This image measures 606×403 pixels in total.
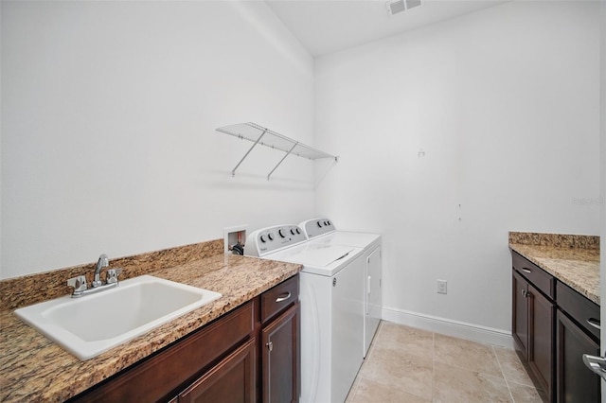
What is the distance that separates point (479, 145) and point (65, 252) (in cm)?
275

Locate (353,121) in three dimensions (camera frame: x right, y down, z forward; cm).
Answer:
(55, -86, 253)

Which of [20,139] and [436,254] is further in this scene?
[436,254]

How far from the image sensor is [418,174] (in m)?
2.22

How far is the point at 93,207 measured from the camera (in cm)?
99

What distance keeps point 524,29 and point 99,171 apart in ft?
10.00

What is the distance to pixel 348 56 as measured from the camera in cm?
254

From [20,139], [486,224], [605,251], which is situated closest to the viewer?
[605,251]

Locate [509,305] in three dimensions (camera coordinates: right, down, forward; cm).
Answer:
(170, 85, 193)

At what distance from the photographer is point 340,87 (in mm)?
2602

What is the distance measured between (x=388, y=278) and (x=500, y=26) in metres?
2.40

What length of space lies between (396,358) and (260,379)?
1.29 meters

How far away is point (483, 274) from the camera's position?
6.57 feet

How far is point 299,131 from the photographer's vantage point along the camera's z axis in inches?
97.9

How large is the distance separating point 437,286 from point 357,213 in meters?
0.99

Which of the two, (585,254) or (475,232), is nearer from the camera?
(585,254)

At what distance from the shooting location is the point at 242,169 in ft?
5.80

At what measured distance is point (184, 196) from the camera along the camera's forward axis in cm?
135

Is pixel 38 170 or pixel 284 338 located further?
pixel 284 338

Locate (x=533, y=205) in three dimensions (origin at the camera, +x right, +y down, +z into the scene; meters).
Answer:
(1.82, 0.03, 1.85)

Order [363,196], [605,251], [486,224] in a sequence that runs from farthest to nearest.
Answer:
[363,196], [486,224], [605,251]

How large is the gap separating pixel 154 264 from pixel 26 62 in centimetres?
91

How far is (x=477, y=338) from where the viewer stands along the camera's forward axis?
2010mm
